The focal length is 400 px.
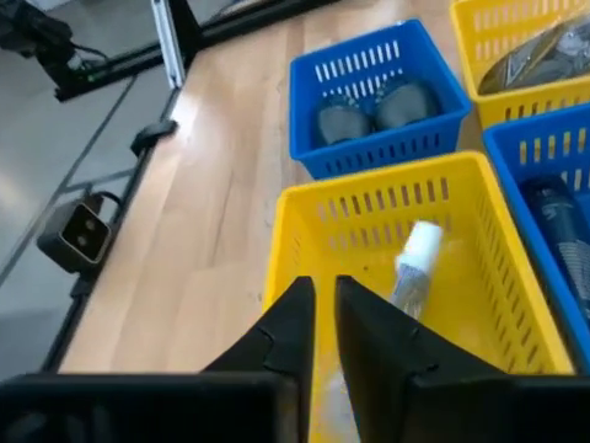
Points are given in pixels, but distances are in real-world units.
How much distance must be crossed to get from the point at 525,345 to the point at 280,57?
0.46 m

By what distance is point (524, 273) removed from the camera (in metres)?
0.15

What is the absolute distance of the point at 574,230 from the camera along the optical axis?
19.0cm

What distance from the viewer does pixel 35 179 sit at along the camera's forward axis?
247.5 cm

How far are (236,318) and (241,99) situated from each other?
302mm

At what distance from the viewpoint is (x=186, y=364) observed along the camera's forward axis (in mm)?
249

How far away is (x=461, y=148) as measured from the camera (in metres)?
0.29

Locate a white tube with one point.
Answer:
(417, 261)

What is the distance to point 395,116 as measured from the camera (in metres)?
0.28

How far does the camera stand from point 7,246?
6.491ft

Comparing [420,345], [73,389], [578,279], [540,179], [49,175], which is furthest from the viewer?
[49,175]

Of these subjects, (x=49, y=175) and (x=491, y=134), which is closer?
(x=491, y=134)

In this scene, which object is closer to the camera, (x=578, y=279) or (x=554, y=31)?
(x=578, y=279)

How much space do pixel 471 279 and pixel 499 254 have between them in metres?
0.04

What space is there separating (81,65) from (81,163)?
1.96 metres

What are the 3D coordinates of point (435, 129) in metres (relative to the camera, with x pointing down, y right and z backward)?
(-0.055, 0.085, -0.244)

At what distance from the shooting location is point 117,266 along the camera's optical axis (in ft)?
1.11

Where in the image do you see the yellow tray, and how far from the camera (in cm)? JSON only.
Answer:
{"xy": [381, 234], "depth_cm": 23.4}

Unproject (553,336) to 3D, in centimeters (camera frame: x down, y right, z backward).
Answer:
(3.9, 8.8, -13.7)
